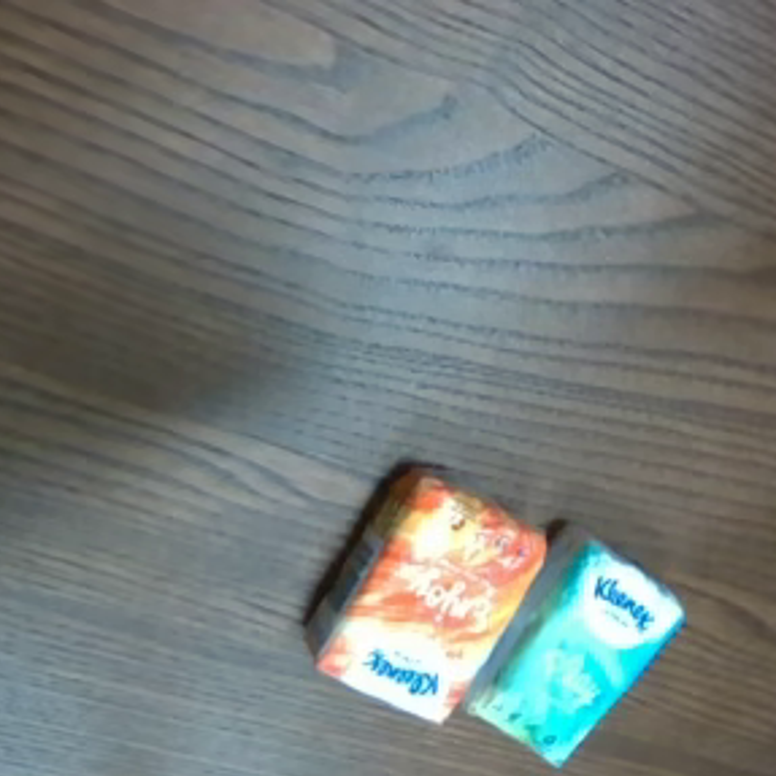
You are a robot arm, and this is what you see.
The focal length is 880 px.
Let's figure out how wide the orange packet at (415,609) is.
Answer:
~0.057 meters
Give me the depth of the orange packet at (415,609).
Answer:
~0.287 meters
